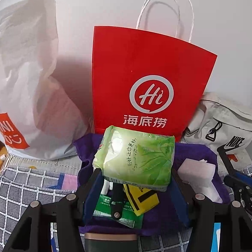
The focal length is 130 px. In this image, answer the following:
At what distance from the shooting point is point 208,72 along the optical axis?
0.207 metres

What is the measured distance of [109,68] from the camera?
208 millimetres

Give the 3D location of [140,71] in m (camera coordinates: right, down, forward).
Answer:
(0.023, -0.094, 0.211)

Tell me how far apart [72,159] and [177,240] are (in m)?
0.300

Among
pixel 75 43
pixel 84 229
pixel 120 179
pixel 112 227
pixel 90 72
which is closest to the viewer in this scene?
pixel 120 179

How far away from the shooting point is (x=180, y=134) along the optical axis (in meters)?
0.321

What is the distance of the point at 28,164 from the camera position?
9.91 inches

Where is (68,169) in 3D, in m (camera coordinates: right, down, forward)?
(-0.135, 0.097, 0.270)

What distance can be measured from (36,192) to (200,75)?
41.6cm

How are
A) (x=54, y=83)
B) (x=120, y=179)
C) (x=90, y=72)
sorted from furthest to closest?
(x=90, y=72) > (x=54, y=83) > (x=120, y=179)

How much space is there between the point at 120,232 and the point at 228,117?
14.96 inches

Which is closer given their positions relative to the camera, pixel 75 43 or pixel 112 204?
pixel 112 204

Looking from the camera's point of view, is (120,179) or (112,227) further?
(112,227)

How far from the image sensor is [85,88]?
13.40 inches

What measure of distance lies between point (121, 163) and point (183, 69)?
198 mm

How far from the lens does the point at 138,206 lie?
198 millimetres

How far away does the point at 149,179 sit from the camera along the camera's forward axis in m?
0.101

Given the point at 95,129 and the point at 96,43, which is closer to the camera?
the point at 96,43

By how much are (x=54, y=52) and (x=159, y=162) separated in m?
0.215

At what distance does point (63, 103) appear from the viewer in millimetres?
229

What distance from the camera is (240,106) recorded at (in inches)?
12.39

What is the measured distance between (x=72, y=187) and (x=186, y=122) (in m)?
0.299

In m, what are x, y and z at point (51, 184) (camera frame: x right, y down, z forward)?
(-0.165, 0.123, 0.233)
